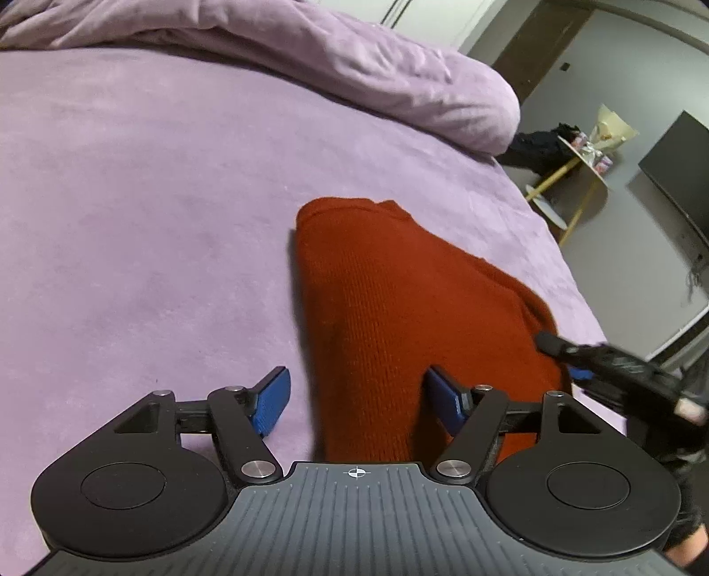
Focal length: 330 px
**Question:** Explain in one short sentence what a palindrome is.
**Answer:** A palindrome is a word or phrase that reads the same forwards and backwards.

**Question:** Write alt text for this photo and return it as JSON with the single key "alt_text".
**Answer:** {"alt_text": "Gripper jaws reach toward a rust-red knitted garment on a bed with light purple bedding, with a small table in the background."}

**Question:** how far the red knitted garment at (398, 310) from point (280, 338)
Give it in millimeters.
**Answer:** 73 mm

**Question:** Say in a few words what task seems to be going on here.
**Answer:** handling or folding clothing

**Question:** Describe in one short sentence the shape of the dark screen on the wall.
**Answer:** The dark screen is a flat rectangle.

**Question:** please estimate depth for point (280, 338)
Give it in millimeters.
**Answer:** 195 mm

